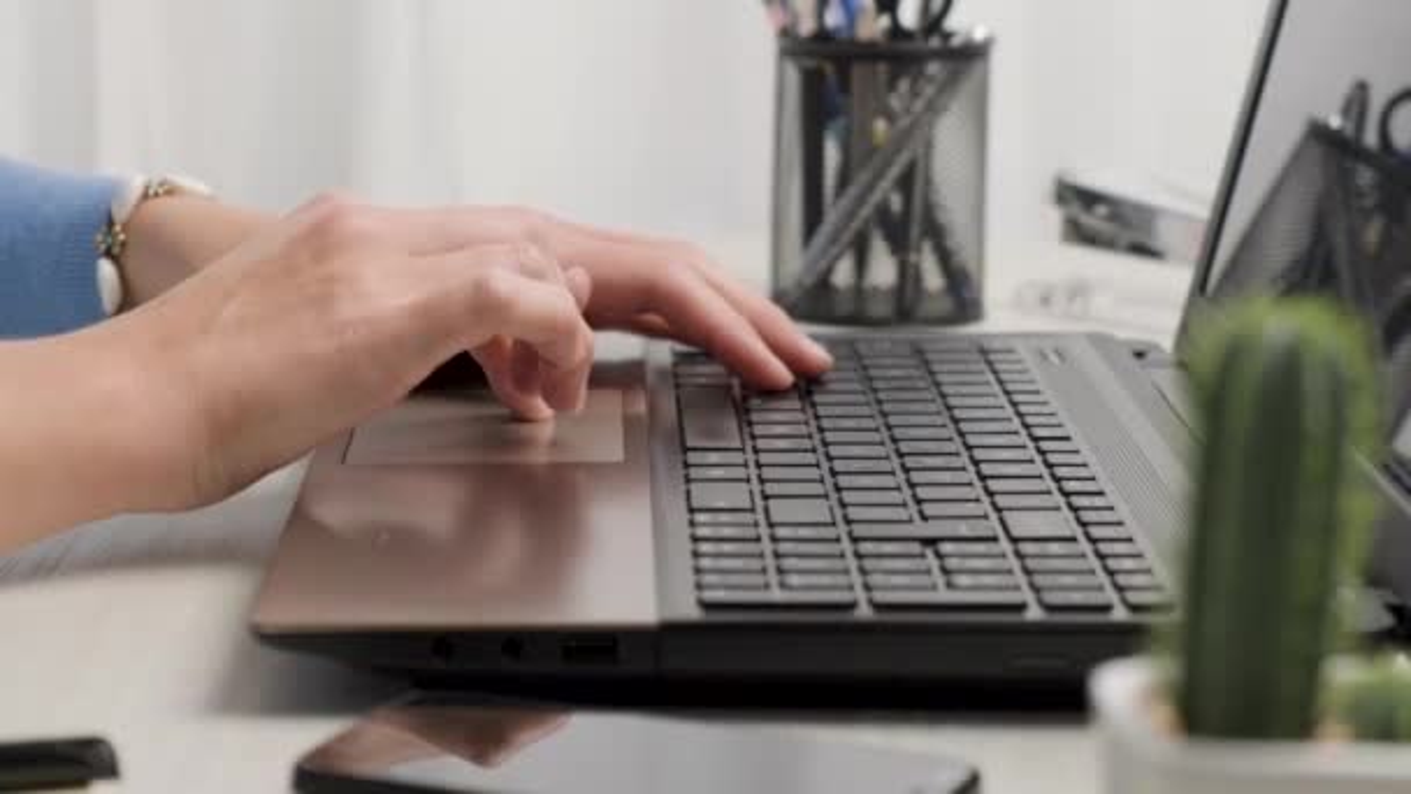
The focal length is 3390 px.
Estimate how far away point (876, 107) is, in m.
1.176
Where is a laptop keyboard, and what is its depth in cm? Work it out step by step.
Location: (903, 488)
Edge pixels: (685, 456), (1126, 525)
Span in the image = sqrt((1126 - 685)**2 + (525 - 456)**2) = 446 px
Actual span ~ 11.4 cm
Distance = focal length * actual span / span in the image = 3390 * 11.4 / 446 = 86.7 cm
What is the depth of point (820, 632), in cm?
76.7
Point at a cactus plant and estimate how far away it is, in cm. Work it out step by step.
Location: (1272, 514)
Edge pixels: (1245, 737), (1300, 300)
Span in the image = sqrt((1300 - 1245)**2 + (737 - 300)**2) = 440 px
Actual span ~ 7.3 cm
Distance = focal length * actual span / span in the image = 3390 * 7.3 / 440 = 56.2 cm
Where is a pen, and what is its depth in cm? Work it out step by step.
Location: (873, 186)
Edge pixels: (785, 305), (959, 68)
Span in the image = sqrt((959 - 785)**2 + (305 - 68)**2) = 294 px
Actual span ~ 10.2 cm
Distance = focal length * actual span / span in the image = 3390 * 10.2 / 294 = 117.6 cm
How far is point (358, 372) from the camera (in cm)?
89.8
